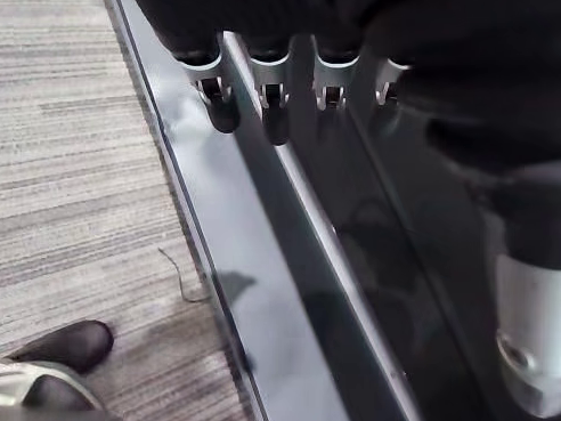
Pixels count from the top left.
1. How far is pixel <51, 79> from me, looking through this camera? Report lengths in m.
0.659
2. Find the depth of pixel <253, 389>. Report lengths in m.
0.427
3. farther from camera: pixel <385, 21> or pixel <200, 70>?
pixel <200, 70>
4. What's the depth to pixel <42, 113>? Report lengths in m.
0.633
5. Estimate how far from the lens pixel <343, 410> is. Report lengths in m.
0.440
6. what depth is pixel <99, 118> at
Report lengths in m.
0.657
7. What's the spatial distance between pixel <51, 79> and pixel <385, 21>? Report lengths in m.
0.754
